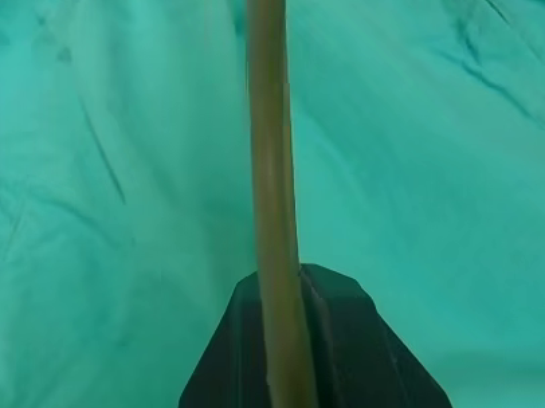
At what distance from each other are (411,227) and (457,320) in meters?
0.03

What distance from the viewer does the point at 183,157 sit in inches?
6.84

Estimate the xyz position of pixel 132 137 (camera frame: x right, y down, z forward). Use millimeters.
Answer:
(-47, -22, 177)

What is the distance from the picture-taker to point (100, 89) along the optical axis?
7.36 inches

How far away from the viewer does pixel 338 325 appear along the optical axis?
6.9 centimetres

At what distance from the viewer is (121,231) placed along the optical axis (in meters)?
0.16

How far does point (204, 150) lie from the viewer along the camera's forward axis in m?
0.17

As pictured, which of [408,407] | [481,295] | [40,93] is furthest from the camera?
[40,93]

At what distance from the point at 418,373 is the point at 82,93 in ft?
0.53

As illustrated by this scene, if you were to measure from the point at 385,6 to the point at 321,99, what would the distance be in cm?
5.8

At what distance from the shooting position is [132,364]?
0.14 metres

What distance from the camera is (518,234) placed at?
0.521ft

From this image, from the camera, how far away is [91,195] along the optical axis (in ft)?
0.55

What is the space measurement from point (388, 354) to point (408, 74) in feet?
0.48

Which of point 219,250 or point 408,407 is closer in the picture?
point 408,407

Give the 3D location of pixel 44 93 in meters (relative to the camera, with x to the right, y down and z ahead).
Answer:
(-0.085, -0.041, 0.197)

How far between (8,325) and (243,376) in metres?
0.11

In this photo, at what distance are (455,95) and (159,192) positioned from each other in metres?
0.11

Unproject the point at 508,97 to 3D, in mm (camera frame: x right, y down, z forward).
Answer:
(87, -39, 202)

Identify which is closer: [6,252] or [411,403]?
[411,403]

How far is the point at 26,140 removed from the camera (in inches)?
7.30

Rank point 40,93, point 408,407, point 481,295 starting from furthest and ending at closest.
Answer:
point 40,93
point 481,295
point 408,407

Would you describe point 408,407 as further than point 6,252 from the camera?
No
